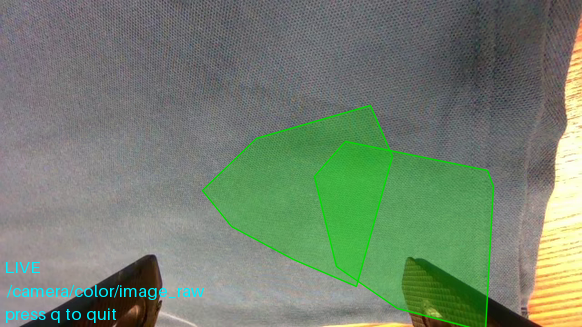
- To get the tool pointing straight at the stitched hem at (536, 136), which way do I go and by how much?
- right: 10.8 cm and up: 2.9 cm
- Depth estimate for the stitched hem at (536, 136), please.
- 12.7 cm
